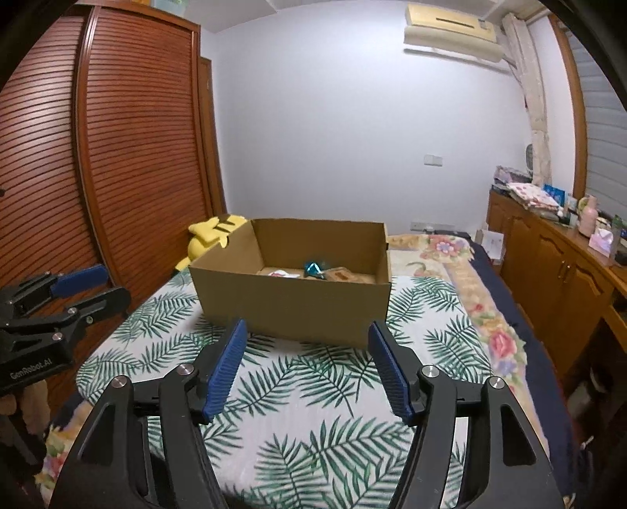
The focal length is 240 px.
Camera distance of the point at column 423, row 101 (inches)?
59.3 inches

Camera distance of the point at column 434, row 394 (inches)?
2.4 inches

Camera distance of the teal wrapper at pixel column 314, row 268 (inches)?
21.2 inches

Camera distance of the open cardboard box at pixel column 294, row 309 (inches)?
13.3 inches

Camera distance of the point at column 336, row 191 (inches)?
81.8 inches

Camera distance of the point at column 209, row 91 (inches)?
69.4 inches

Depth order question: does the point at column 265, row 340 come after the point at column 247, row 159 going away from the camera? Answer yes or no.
no

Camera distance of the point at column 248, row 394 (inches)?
11.1 inches

